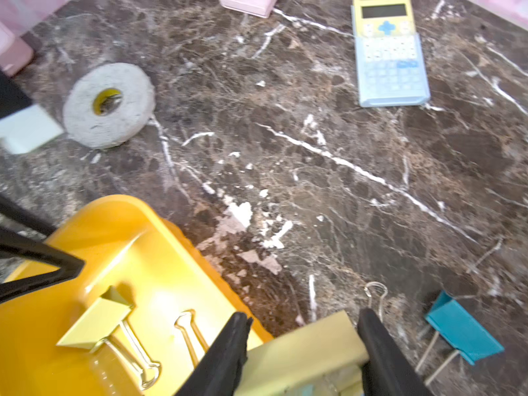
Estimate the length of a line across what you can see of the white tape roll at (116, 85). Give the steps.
Physical size: about 12.2 cm
Edge pixels: (69, 132), (149, 78)
Apparent size = sqrt((149 - 69)^2 + (132 - 78)^2) = 97 px
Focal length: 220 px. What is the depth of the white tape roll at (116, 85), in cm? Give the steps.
Depth = focal length * physical size / apparent size = 220 * 12.2 / 97 = 27.7 cm
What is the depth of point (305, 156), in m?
0.269
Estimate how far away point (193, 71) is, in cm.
31.5
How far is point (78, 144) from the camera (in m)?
0.297
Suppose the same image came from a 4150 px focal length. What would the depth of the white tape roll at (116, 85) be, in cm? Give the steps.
Depth = focal length * physical size / apparent size = 4150 * 12.2 / 97 = 522.0 cm
